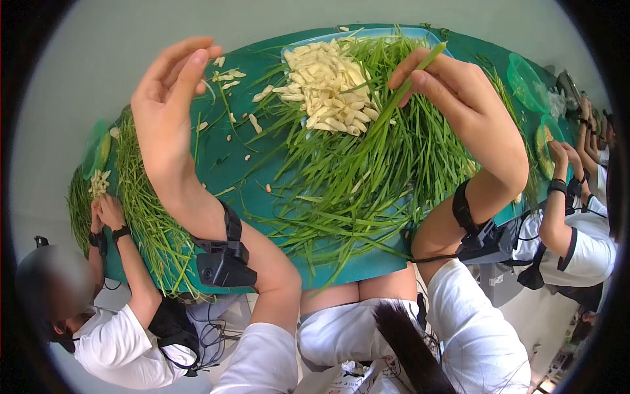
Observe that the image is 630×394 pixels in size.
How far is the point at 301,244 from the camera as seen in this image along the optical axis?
33.7 cm

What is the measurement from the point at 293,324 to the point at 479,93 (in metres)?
0.332

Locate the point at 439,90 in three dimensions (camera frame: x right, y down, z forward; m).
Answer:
(0.087, -0.072, 0.109)

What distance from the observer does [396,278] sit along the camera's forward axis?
443mm

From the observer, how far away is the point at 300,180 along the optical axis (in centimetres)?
34.4

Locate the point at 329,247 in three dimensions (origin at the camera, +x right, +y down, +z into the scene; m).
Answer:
(0.023, 0.093, 0.334)

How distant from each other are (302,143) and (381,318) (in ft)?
1.057

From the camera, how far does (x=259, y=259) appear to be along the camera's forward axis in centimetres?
24.9

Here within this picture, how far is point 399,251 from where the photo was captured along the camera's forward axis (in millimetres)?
331

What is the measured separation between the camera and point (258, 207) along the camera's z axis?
0.361m

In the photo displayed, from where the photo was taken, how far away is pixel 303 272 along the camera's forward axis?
33.9cm

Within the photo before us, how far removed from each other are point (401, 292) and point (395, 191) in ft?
0.921

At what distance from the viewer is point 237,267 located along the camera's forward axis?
0.557 feet

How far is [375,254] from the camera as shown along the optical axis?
13.28 inches

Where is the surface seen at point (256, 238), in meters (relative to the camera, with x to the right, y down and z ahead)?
(-0.078, 0.060, 0.251)

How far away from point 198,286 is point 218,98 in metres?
0.429

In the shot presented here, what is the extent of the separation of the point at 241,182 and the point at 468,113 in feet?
1.207
